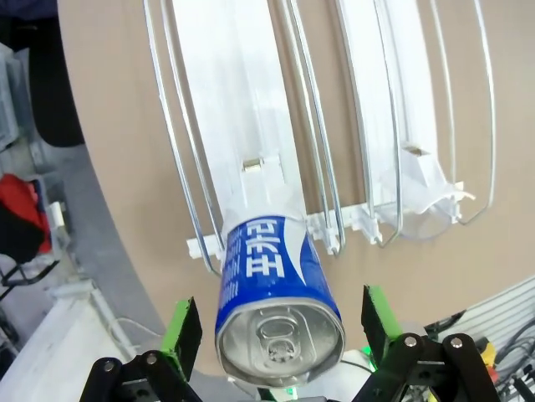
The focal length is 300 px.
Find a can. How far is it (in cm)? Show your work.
Location: (281, 335)
Endpoints: (219, 301), (333, 301)
Span in pixels = 333 − 219 = 114 px
Real span ≈ 4.5 cm
Depth = focal length × real span / span in pixels = 300 × 4.5 / 114 = 11.8 cm
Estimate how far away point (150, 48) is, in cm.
18.5
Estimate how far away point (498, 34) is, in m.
0.186
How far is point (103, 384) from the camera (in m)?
0.076
